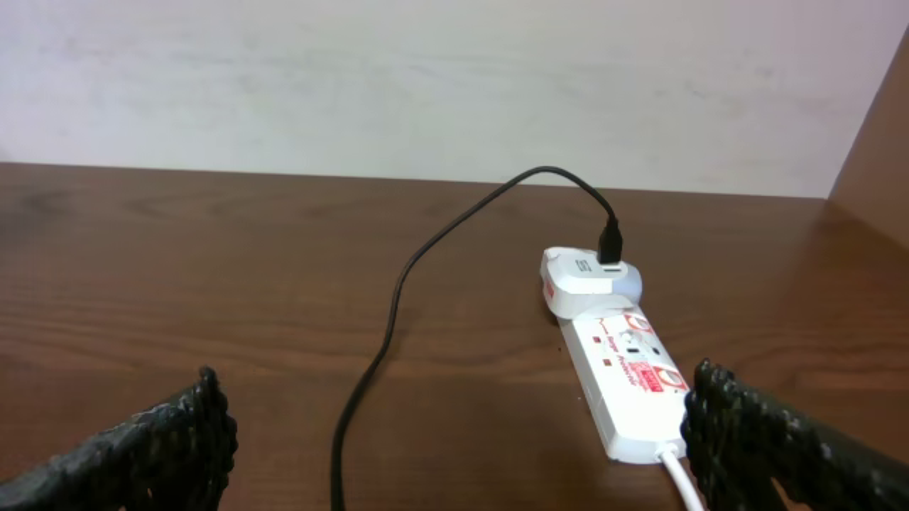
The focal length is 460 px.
**What is the projected distance from the fingertips to the socket along the approach direction? [meters]**
0.159

**For alignment with the socket, is a rightward move of the end effector required? Return a boolean.**
true

